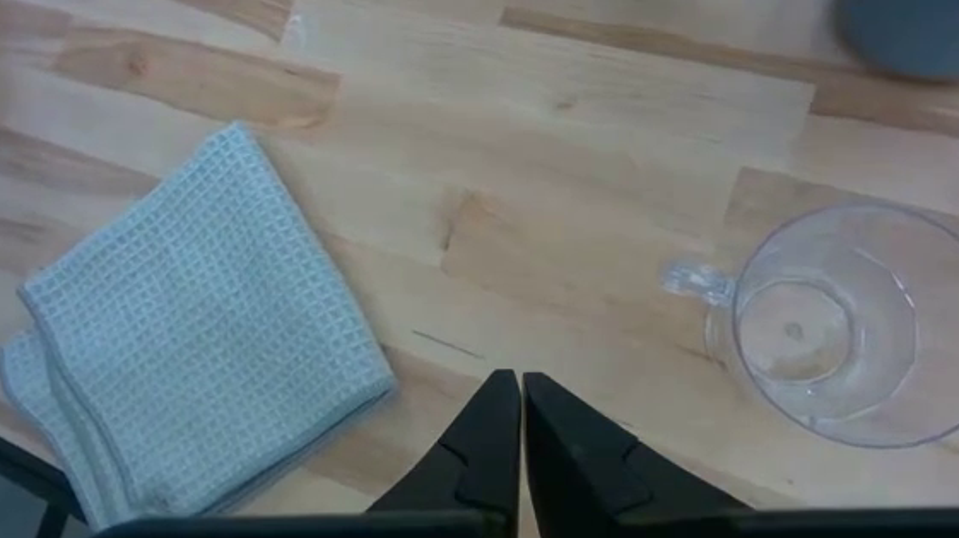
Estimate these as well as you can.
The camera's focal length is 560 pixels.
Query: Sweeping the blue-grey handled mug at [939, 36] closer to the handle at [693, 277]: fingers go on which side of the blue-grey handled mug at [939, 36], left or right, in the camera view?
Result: Right
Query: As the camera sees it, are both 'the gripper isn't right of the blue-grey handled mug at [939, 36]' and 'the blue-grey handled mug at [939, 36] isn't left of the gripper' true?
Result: Yes
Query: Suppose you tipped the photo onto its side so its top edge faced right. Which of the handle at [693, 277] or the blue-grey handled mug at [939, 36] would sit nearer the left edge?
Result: The handle
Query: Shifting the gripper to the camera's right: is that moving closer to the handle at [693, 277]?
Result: Yes
